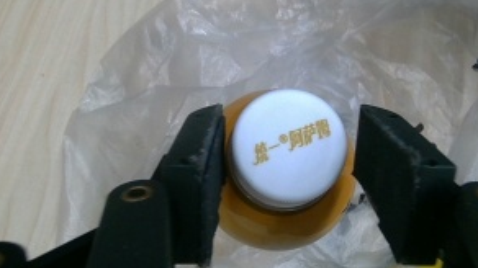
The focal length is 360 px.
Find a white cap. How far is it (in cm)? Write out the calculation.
Location: (287, 134)
Edges: (288, 90), (288, 208)
Span in pixels = 208 - 90 = 118 px
Real span ~ 2.9 cm
Depth = focal length * real span / span in pixels = 360 * 2.9 / 118 = 8.8 cm
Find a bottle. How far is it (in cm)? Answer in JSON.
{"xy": [287, 188], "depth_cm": 8.5}
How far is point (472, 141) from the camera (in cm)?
20.2
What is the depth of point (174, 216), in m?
0.070
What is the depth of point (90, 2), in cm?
28.5
